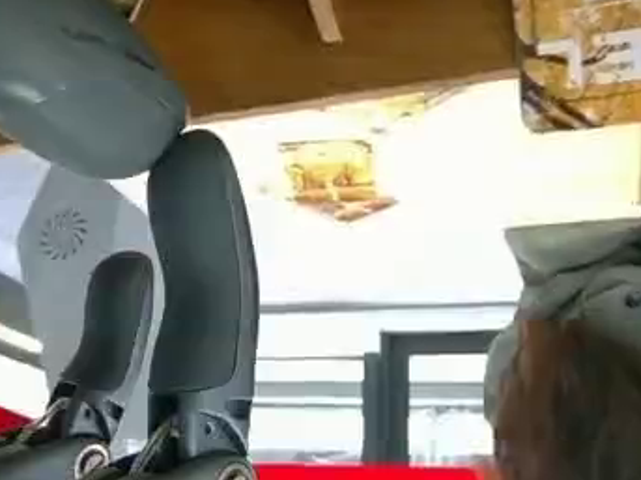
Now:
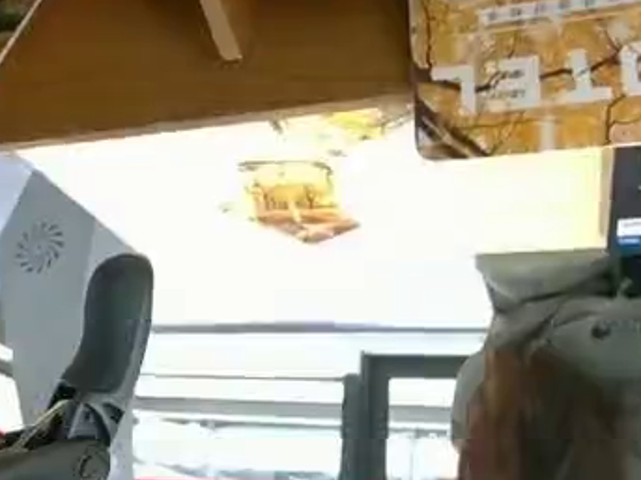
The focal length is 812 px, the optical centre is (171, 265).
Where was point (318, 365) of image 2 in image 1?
[340, 344]
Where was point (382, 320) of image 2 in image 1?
[412, 297]
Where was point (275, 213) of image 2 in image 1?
[313, 193]
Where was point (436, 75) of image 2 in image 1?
[542, 50]
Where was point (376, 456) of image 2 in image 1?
[398, 433]
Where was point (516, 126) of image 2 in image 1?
[625, 96]
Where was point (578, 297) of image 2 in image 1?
[610, 267]
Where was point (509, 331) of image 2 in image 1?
[540, 304]
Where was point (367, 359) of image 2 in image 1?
[386, 337]
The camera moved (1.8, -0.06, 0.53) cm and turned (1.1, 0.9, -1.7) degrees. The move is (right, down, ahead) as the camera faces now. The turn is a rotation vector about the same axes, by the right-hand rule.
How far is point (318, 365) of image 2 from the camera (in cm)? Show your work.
In image 1: (340, 344)
Lens distortion: small
With the camera's turn undone = (340, 344) rotated by (-1.1, -0.9, 1.7) degrees = (324, 364)
Shift in x = 324 - 318 = 6 px, too small to triangulate
Depth by eye: about 368.2 cm
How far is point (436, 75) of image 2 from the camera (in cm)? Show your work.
In image 1: (542, 50)
Lens distortion: small
With the camera's turn undone = (542, 50) rotated by (-1.1, -0.9, 1.7) degrees = (531, 79)
Shift in x = 531 - 436 = 95 px
Pixels from centre = 531 - 171 = 360 px
Depth = (focal length * move right - pixels from centre * move ahead) / shift = (812 * 1.8 - 360 * 0.53) / 95 = (1461.6 - 190.8) / 95 = 1270.8 / 95 = 13.4 cm
